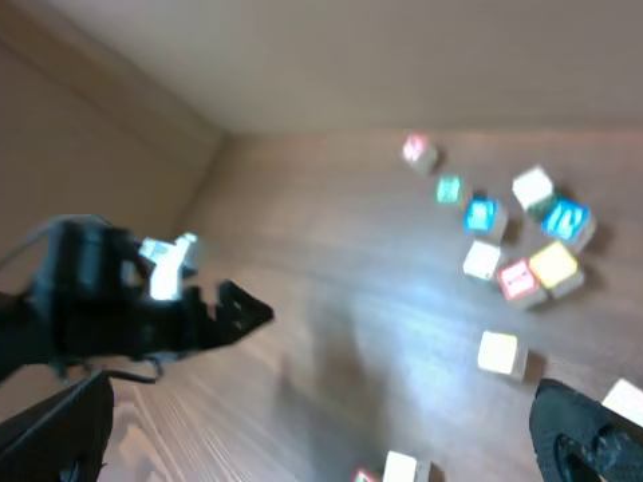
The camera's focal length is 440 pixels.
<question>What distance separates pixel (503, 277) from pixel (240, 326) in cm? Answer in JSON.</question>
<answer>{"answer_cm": 26.1}</answer>
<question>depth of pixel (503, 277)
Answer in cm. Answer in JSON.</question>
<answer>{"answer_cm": 40.3}</answer>
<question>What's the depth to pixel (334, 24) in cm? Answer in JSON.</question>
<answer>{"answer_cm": 47.8}</answer>
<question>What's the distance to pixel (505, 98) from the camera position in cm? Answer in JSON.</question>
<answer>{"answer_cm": 46.2}</answer>
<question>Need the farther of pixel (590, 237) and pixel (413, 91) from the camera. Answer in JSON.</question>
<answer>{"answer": "pixel (413, 91)"}</answer>
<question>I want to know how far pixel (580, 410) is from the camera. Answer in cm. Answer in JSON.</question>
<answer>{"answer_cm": 7.8}</answer>
